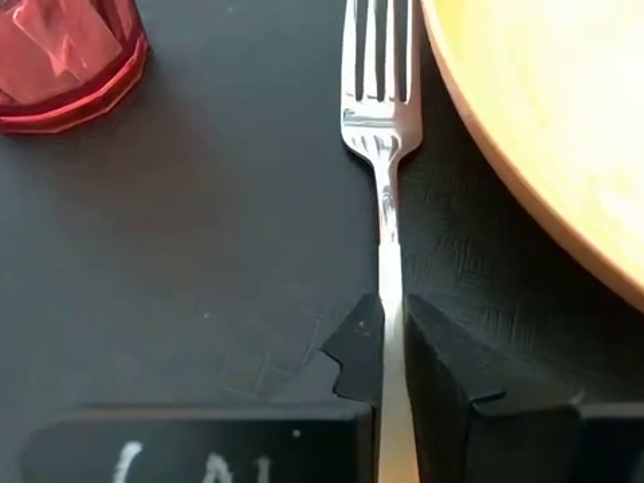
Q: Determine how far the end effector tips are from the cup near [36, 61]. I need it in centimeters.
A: Around 12.2 centimeters
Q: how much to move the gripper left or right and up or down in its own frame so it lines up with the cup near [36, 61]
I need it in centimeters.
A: Left 9.8 centimeters, up 6.3 centimeters
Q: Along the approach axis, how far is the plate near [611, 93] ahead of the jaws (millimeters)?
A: Around 58 millimeters
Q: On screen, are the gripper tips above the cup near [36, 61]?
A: No
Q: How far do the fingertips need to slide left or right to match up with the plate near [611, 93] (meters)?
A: Right 0.078 meters
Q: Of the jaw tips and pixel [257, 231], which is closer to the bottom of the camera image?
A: The jaw tips
